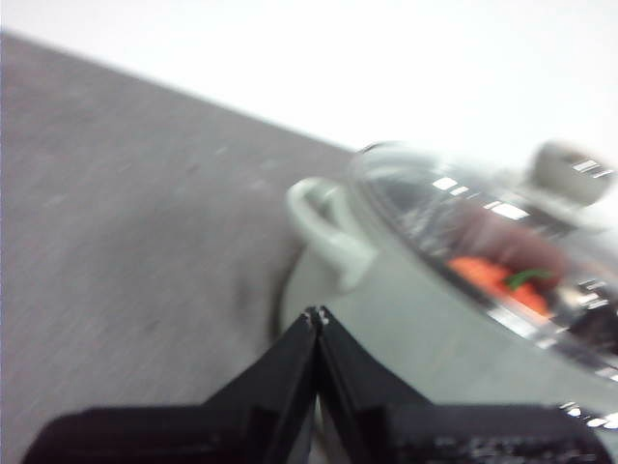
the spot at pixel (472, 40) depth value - 75.2 cm.
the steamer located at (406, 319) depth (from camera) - 20.9 cm.
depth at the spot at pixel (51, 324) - 26.3 cm.
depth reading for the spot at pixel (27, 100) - 50.7 cm.
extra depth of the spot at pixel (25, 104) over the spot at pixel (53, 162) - 8.2 cm.
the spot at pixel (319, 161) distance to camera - 70.5 cm.
